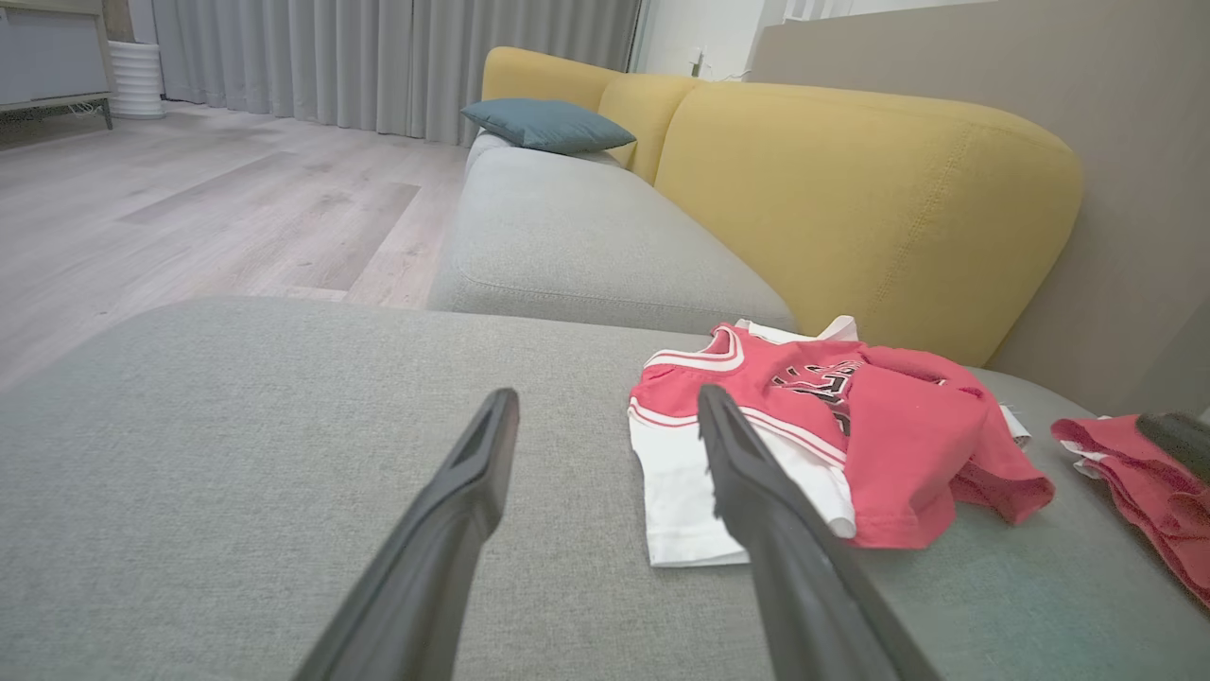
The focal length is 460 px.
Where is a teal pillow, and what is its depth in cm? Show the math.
Location: (556, 126)
Edges: (474, 121), (627, 131)
Size in pixels = √((627 − 474)² + (131 − 121)²) = 153 px
Actual size ≈ 55.8 cm
Distance from the camera = focal length × actual size ÷ size in pixels = 460 × 55.8 ÷ 153 = 167.8 cm
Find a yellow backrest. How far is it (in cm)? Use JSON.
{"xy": [889, 200], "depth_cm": 64.1}
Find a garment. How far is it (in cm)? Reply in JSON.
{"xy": [875, 419], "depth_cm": 28.0}
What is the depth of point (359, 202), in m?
1.797
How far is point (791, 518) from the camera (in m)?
0.069
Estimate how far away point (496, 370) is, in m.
0.350
